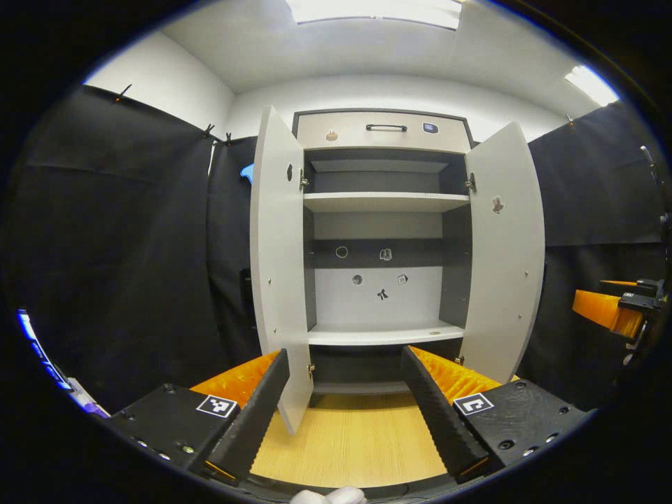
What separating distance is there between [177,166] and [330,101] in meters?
1.240

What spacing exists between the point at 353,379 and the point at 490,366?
0.473 metres

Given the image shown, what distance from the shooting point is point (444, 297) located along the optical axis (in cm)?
76.4

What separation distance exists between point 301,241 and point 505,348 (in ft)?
1.842

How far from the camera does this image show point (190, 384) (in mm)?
688

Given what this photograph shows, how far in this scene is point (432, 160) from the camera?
596 millimetres

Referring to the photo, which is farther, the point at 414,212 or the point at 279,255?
the point at 414,212

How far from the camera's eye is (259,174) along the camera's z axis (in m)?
0.313

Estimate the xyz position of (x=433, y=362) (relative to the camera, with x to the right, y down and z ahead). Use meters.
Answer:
(0.062, 0.081, 0.118)

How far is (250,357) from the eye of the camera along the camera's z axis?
1.032m

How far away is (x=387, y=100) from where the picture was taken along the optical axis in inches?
52.53

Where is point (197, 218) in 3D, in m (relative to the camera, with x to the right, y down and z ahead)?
(-0.645, -0.176, 0.885)

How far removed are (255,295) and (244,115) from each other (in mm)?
1843

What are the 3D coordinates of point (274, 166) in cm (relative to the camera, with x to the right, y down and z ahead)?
(-11.2, -17.2, 36.4)

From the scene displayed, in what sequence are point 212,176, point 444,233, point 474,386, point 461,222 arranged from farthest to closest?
point 212,176, point 444,233, point 461,222, point 474,386

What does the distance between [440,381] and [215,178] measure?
1.241 metres

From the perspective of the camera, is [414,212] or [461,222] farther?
[414,212]

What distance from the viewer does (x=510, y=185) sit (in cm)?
32.8

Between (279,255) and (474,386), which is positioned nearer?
(474,386)

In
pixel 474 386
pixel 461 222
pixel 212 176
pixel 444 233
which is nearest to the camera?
pixel 474 386

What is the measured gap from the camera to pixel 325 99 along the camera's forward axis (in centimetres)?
135.1

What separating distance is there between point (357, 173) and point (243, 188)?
1.985ft

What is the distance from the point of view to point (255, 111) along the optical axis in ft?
4.600
